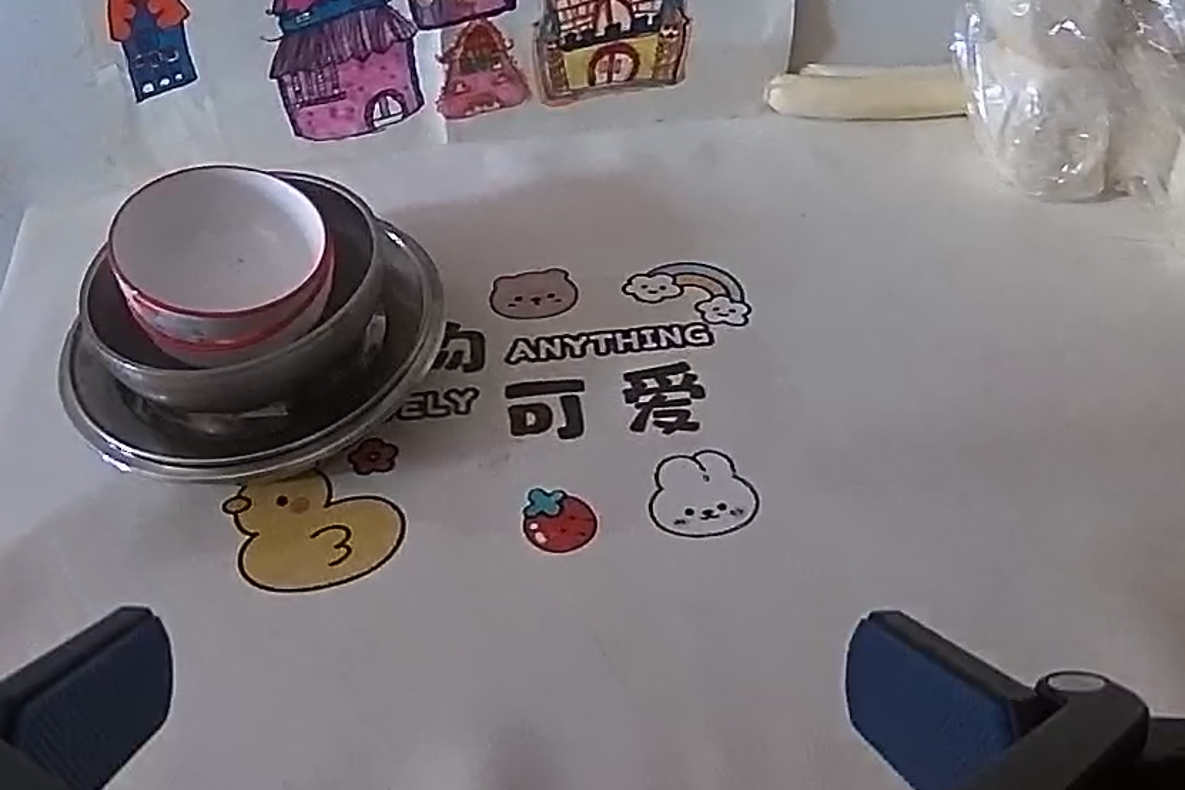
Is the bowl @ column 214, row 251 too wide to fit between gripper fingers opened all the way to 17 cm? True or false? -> false
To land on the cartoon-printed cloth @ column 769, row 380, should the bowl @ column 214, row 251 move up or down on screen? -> down
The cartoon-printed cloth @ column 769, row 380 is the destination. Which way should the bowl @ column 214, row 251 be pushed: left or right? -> right
